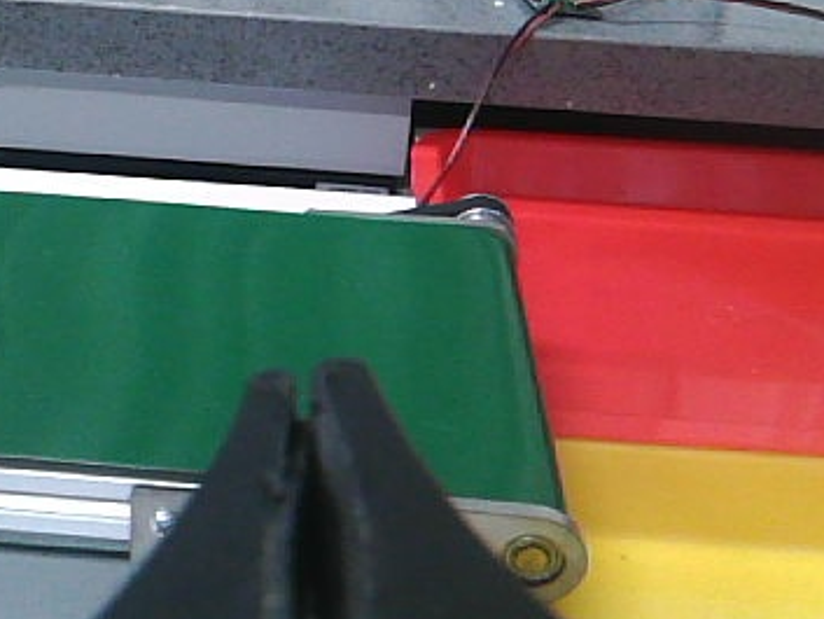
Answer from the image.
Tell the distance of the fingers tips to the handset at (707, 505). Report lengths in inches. Not in view.
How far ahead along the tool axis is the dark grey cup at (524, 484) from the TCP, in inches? No dark grey cup in view.
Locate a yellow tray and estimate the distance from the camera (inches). (818, 568), 14.6 inches
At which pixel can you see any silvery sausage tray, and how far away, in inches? No silvery sausage tray in view.
